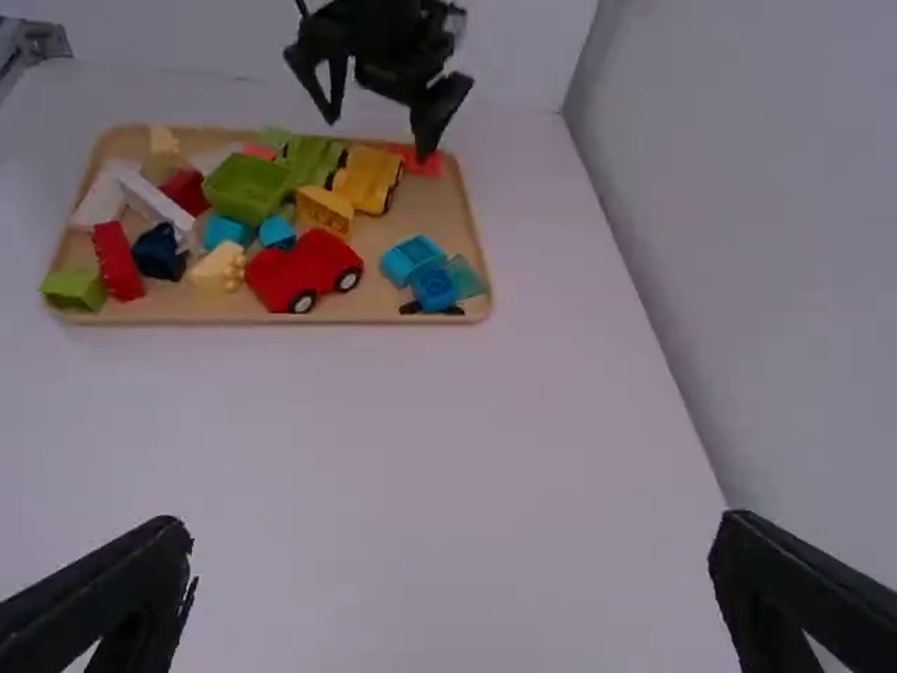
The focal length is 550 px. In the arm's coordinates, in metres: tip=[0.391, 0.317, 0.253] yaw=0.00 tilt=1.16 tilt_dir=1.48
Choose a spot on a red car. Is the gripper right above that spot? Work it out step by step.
Red car: at (288, 279)
Where the gripper would land: below the picture
Offset right in the picture ~ -0.091 m
Offset up in the picture ~ 0.304 m
Picture right, in the arm's axes = (cos(yaw), sin(yaw)) = (cos(0.00), sin(0.00)) = (1.000, 0.000)
Picture up, in the arm's axes = (-sin(yaw), cos(yaw)) = (0.000, 1.000)
Move = offset right * picture right + offset up * picture up = -0.091 * (1.000, 0.000) + 0.304 * (0.000, 1.000) = (-0.091, 0.304) m
New position = tip + move = (0.391, 0.317) + (-0.091, 0.304) = (0.300, 0.621) m
Length of the move = sqrt((-0.091)**2 + 0.304**2) = 0.317 m
Lined up (within 0.02 m)? 0.317 >= 0.02, so no
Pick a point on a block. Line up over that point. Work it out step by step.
Block: at (219, 272)
Where the gripper would land: below the picture
Offset right in the picture ~ -0.146 m
Offset up in the picture ~ 0.301 m
Picture right, in the arm's axes = (cos(yaw), sin(yaw)) = (cos(0.00), sin(0.00)) = (1.000, 0.000)
Picture up, in the arm's axes = (-sin(yaw), cos(yaw)) = (0.000, 1.000)
Move = offset right * picture right + offset up * picture up = -0.146 * (1.000, 0.000) + 0.301 * (0.000, 1.000) = (-0.146, 0.301) m
New position = tip + move = (0.391, 0.317) + (-0.146, 0.301) = (0.245, 0.618) m
Length of the move = sqrt((-0.146)**2 + 0.301**2) = 0.335 m
Already lined up (within 0.02 m)? 0.335 >= 0.02, so no
